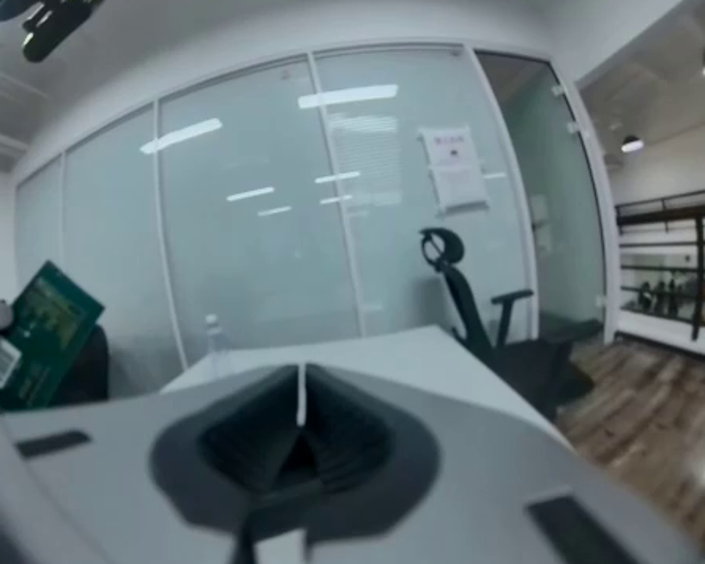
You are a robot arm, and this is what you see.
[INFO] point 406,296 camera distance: 128.5 centimeters
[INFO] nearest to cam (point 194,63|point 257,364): point 257,364
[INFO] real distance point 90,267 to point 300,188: 165.6 centimeters
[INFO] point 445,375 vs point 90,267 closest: point 445,375
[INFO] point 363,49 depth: 108.9 centimeters
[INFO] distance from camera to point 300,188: 116.2 centimeters
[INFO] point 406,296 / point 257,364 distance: 81.3 centimeters
